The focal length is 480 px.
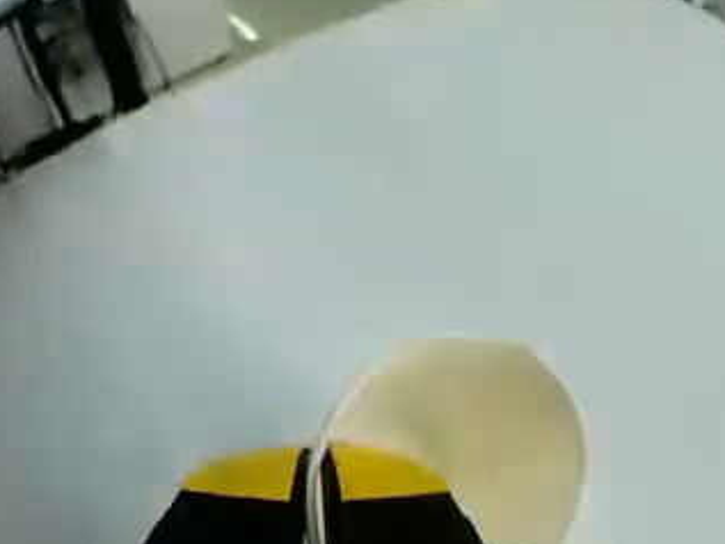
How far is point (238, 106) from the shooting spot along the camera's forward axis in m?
0.36

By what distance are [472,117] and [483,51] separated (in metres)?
0.12

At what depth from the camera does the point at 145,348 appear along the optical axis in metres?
0.23

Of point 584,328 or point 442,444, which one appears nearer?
point 442,444

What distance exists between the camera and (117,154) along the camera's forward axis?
1.062 feet

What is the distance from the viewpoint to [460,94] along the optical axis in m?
0.37

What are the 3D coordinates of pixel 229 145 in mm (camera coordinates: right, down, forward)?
(-94, -90, 327)

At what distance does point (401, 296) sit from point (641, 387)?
0.14 metres

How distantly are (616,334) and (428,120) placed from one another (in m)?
0.20

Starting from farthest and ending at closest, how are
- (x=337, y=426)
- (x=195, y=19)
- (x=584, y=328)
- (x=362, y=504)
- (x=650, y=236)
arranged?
(x=195, y=19) > (x=650, y=236) > (x=584, y=328) > (x=337, y=426) > (x=362, y=504)

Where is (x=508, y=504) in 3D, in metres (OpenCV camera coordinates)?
(0.042, 0.066, 0.122)

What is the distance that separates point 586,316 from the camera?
24.3 centimetres

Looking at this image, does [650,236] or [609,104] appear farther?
[609,104]

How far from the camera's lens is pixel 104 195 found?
29.5 cm

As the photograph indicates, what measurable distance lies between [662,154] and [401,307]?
10.20 inches

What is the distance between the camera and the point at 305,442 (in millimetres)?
204

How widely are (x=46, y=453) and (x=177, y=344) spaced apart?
0.298 ft

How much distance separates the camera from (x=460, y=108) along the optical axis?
1.163 feet

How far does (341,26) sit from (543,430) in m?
0.44

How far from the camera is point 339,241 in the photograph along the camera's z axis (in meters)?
0.27

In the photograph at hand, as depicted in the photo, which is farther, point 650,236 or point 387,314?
point 650,236

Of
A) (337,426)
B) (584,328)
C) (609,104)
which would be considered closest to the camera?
(337,426)

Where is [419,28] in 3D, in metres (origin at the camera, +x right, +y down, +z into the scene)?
(0.063, -0.243, 0.443)
